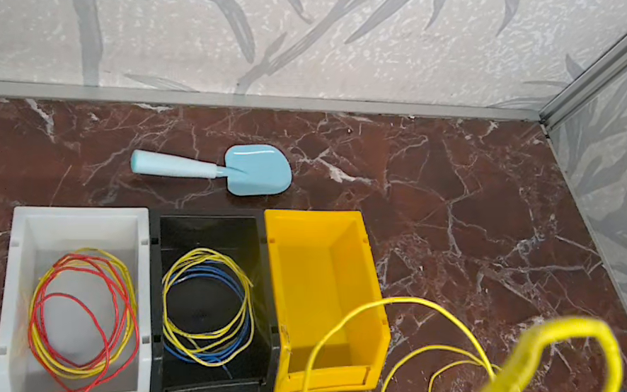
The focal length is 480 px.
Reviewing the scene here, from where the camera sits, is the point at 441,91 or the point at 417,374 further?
the point at 441,91

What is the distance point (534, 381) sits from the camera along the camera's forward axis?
64.3cm

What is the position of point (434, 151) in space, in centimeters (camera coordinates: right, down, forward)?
(18.7, -6.5, 77.1)

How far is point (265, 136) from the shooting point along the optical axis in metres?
0.663

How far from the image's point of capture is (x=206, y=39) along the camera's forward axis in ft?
2.003

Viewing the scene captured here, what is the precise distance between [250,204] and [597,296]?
0.547 meters

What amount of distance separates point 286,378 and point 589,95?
742 millimetres

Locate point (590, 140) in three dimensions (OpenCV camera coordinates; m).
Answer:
(0.493, -0.091, 0.898)

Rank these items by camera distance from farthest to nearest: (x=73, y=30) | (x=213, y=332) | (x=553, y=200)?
1. (x=553, y=200)
2. (x=73, y=30)
3. (x=213, y=332)

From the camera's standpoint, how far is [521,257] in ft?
2.410

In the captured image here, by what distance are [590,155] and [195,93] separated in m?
0.705

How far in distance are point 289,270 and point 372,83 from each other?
33.4cm

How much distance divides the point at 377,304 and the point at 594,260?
1.513 feet

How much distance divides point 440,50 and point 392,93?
3.86 inches

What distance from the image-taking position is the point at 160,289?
0.438m

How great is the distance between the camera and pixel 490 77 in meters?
0.829

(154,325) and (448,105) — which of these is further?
(448,105)

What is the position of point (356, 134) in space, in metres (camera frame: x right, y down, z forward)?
(0.061, -0.086, 0.727)

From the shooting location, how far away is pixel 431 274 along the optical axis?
660 millimetres

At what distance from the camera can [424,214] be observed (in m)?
0.703

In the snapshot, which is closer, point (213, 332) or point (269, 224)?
point (213, 332)

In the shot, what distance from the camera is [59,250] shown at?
1.507 ft

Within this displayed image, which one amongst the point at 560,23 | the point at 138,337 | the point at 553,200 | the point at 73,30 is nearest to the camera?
the point at 138,337
